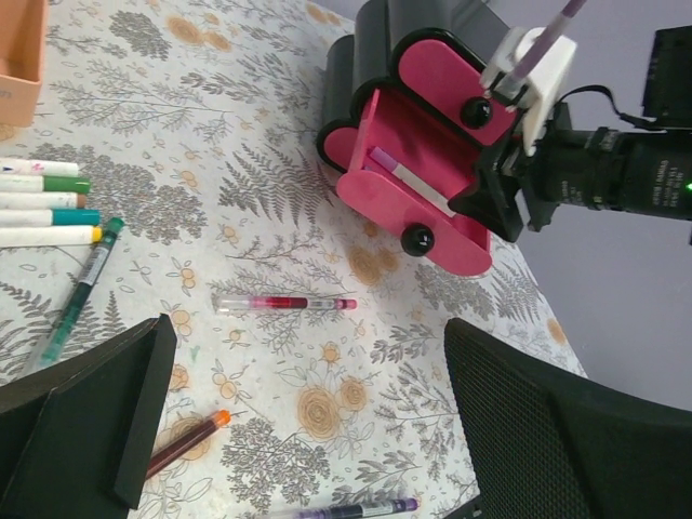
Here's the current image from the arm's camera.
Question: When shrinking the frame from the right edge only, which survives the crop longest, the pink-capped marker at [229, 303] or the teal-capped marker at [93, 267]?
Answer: The teal-capped marker.

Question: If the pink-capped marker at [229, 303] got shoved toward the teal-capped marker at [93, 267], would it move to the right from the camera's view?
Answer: No.

